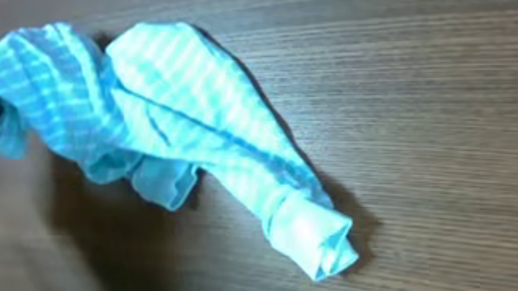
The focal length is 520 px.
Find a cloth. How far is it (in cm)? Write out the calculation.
Position in the image: (148, 110)
Endpoints: (142, 194), (205, 37)
Size in pixels = √((205 - 142)² + (194 - 37)²) = 169 px
Actual size ≈ 10.9 cm
Distance = focal length · actual size / size in pixels = 520 · 10.9 / 169 = 33.5 cm
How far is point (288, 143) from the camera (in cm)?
30.2
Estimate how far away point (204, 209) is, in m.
0.33
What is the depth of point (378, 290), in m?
0.28
